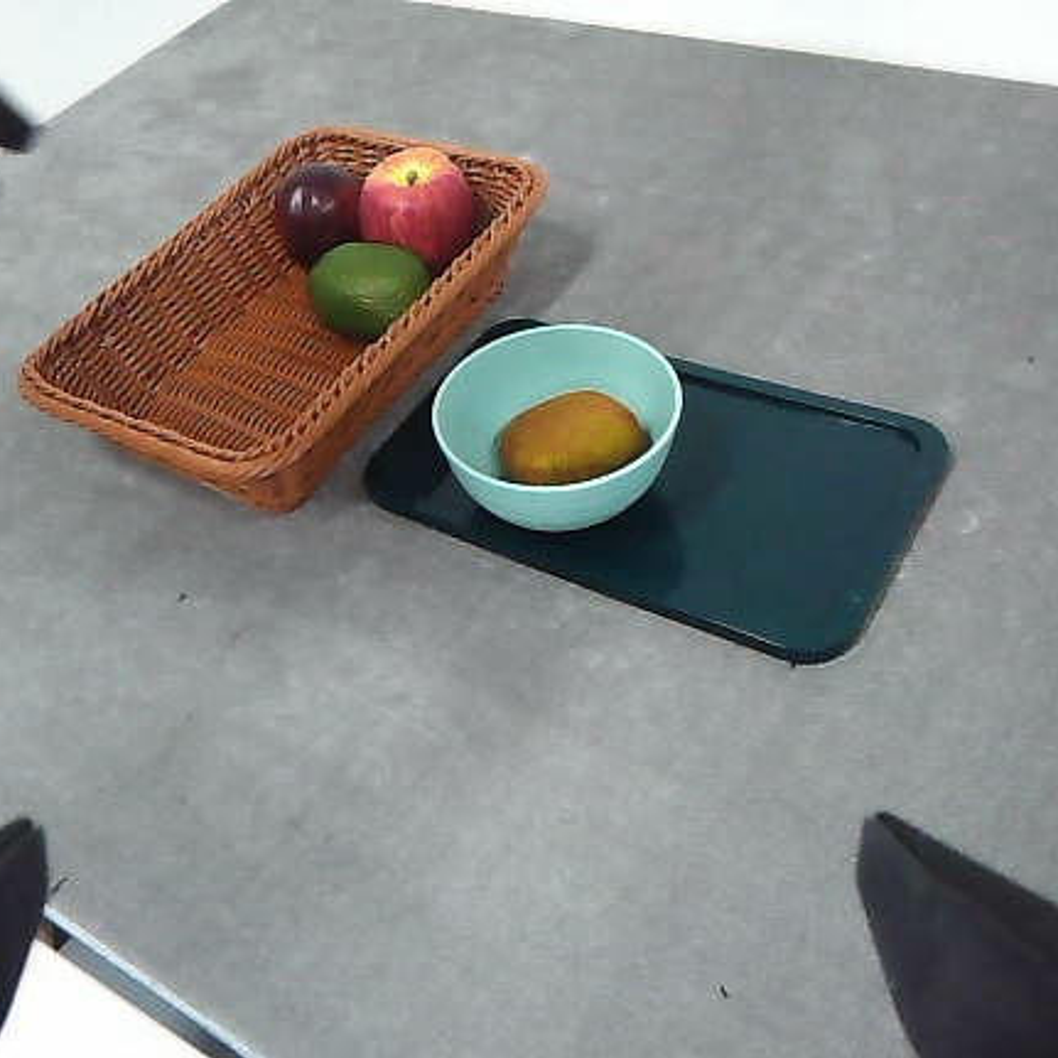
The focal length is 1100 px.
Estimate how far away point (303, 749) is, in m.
0.496
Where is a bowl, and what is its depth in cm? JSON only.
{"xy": [526, 366], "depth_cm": 57.6}
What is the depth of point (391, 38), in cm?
95.0
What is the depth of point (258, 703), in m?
0.517
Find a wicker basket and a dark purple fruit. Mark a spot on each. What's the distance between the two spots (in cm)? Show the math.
Wicker basket: at (200, 362), depth ≈ 68.1 cm
Dark purple fruit: at (320, 195), depth ≈ 67.3 cm
Difference in the image plane ≈ 12.5 cm
Depth difference = 68.1 - 67.3 = 0.8 cm
Total distance = √(difference in the image plane² + depth difference²) = √(12.5² + 0.8²) = 12.5 cm
